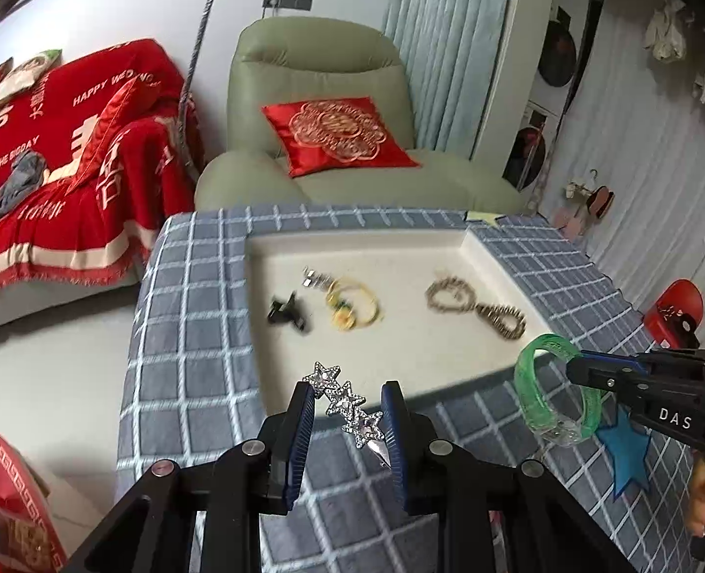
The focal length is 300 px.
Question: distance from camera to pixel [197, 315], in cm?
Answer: Close to 25.0 cm.

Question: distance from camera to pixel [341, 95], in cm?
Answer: Close to 102.4 cm.

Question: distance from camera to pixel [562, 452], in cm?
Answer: Close to 19.6 cm.

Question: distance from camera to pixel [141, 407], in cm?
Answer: Close to 17.3 cm.

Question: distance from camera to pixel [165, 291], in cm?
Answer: Close to 26.4 cm.

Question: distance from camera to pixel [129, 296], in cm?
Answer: Close to 92.1 cm.

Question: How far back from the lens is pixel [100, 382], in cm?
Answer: Pixel [100, 382] sits about 66.9 cm away.

